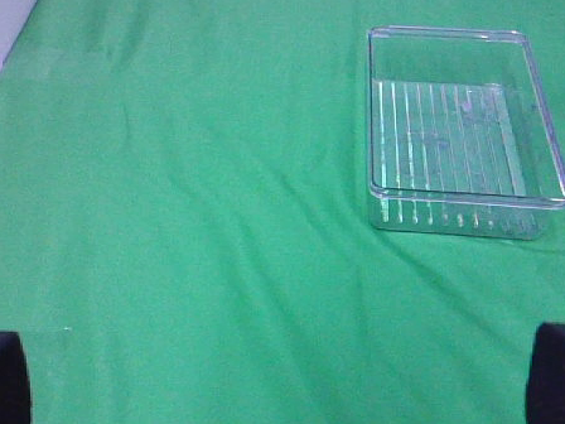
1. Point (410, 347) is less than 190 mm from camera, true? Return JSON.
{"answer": false}
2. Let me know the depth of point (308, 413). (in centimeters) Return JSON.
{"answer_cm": 36.7}
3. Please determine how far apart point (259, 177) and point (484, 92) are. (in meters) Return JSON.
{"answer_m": 0.223}
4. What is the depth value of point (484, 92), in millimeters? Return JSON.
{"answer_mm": 554}
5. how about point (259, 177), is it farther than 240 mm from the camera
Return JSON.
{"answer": true}
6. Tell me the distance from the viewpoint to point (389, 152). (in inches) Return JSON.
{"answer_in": 19.9}
